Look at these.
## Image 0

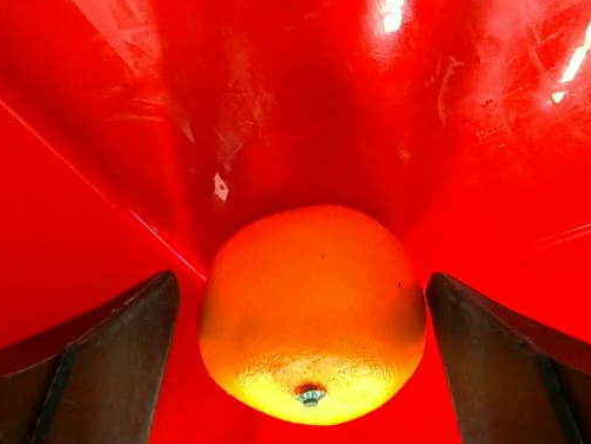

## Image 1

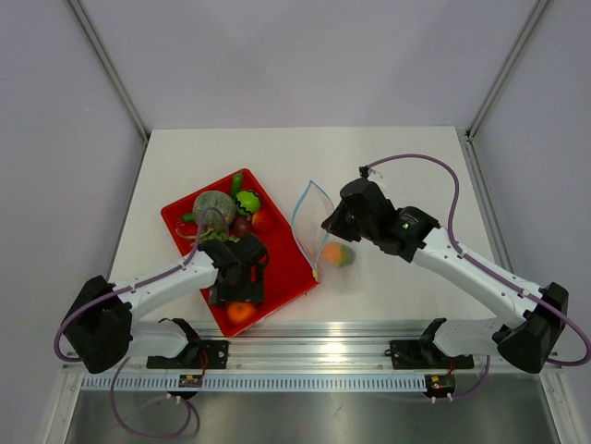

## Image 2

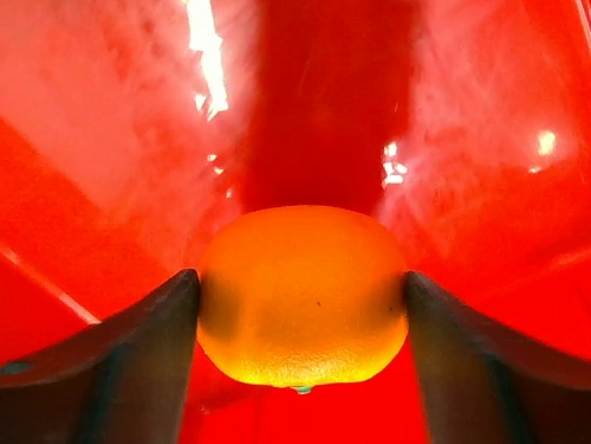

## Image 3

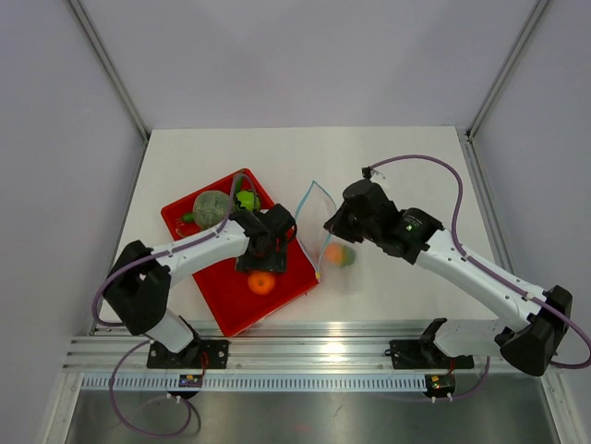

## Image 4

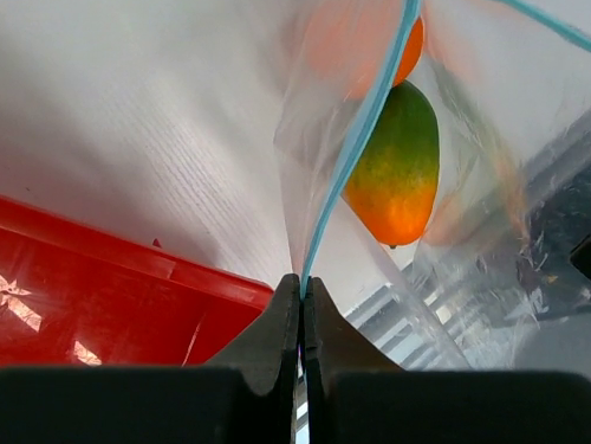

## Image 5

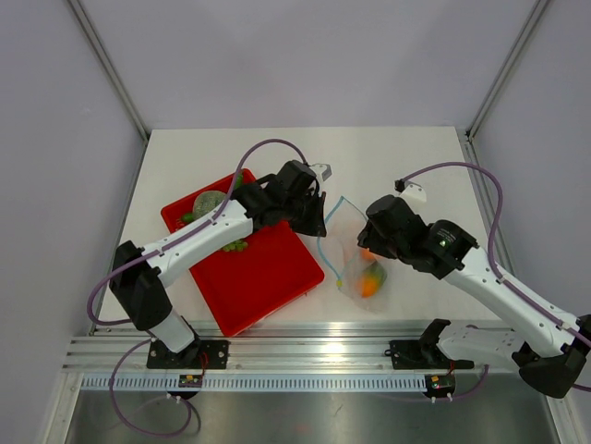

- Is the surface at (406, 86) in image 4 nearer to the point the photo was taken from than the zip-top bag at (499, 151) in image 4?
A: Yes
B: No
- A
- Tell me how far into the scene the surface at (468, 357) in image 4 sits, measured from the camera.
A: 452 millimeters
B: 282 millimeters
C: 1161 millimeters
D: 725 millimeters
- A
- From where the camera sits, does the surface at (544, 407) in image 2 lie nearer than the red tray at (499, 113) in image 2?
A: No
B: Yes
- B
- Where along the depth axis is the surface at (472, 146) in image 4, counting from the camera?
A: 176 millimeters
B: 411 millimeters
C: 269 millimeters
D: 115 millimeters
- B
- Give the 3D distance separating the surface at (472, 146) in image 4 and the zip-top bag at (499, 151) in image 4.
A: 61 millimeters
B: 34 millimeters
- B
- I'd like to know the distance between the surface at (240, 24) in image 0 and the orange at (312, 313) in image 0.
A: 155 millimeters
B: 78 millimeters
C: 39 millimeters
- B
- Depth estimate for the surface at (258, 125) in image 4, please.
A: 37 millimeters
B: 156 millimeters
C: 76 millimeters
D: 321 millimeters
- D
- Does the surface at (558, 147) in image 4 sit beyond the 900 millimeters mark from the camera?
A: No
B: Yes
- A
